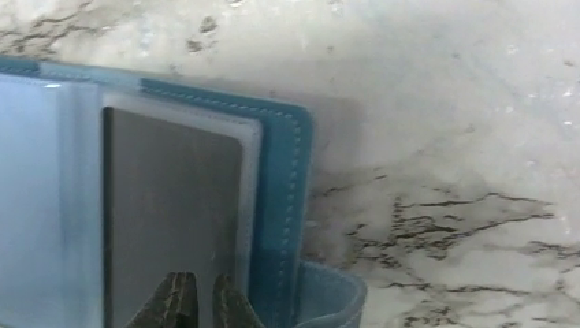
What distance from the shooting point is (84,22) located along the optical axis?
0.601 ft

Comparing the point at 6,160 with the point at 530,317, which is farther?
the point at 6,160

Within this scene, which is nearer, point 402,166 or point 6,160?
point 402,166

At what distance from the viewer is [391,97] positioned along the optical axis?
16.3 cm

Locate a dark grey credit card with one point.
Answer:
[171, 208]

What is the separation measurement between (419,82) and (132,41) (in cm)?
8.5

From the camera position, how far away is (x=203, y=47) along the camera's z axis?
0.17 m

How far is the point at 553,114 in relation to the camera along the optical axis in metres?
0.15

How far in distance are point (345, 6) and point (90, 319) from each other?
5.15 inches

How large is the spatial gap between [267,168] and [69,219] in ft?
0.25

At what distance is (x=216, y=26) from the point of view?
0.563 feet

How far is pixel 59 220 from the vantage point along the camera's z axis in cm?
18.9

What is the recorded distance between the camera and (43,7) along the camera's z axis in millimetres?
186

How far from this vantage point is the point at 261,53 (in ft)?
0.56

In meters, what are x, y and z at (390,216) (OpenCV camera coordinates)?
(0.028, 0.015, 0.169)

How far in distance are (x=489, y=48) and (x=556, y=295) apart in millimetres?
67

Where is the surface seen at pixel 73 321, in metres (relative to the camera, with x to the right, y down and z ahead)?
(-0.077, 0.056, 0.200)
